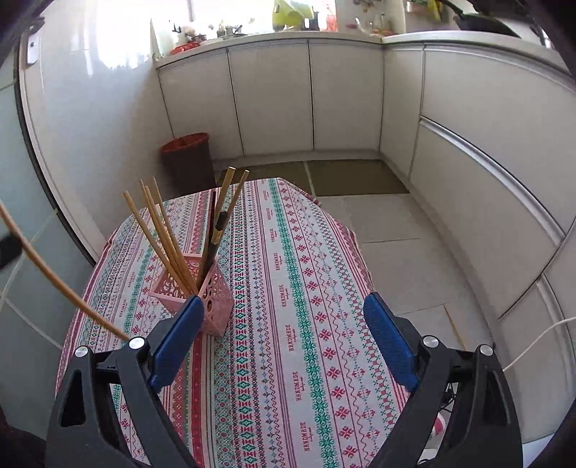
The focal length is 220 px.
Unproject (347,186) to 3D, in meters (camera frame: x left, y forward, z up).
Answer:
(-0.310, 1.045, 0.254)

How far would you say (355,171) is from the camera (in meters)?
1.138

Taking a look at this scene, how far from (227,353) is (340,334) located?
0.160 m

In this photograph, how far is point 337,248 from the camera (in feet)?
1.307

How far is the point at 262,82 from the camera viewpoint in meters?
0.915

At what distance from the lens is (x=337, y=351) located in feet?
0.858

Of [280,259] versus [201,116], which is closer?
[280,259]

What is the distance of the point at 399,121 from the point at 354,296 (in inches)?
37.63

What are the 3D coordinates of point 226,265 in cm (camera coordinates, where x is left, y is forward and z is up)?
(10.4, 39.1, -5.0)

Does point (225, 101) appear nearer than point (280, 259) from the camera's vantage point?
No

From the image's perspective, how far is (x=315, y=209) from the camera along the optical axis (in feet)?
1.623

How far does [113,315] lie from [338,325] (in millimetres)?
406

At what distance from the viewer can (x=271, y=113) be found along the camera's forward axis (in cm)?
103.7

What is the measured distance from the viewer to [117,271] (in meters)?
0.397

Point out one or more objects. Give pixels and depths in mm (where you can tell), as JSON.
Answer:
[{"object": "pink holder", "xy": [212, 306], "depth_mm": 262}, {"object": "counter", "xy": [342, 37]}]

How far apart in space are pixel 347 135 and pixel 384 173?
0.985ft

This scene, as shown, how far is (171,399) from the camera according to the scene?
0.706 feet

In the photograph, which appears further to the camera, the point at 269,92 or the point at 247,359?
the point at 269,92
